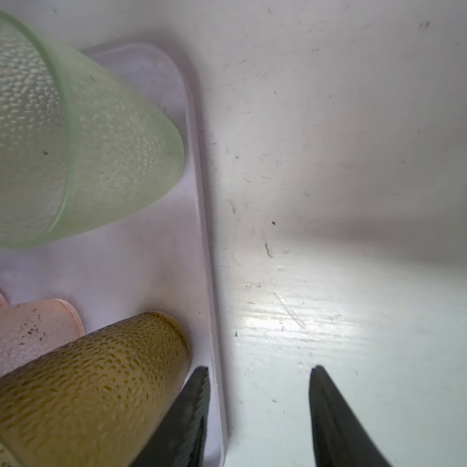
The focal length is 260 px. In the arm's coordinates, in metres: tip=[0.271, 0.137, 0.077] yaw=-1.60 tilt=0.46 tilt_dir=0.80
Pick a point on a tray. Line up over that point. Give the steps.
Tray: at (132, 266)
Going straight down, the gripper lands at: (293, 304)
Gap right in the picture ≈ -0.109 m
Gap up in the picture ≈ 0.013 m
Picture right, in the arm's axes = (cos(yaw), sin(yaw)) = (cos(-1.60), sin(-1.60)) = (-0.029, -1.000)
Picture up, in the arm's axes = (-sin(yaw), cos(yaw)) = (1.000, -0.029)
Move = gap right × picture right + gap up × picture up = -0.109 × (-0.029, -1.000) + 0.013 × (1.000, -0.029) = (0.016, 0.109) m
Goal = tip + move = (0.271, 0.137) + (0.016, 0.109) = (0.287, 0.246) m
Length of the move = √(0.016² + 0.109²) = 0.110 m
Lined up before moving (within 0.02 m)? 0.110 ≥ 0.02, so no
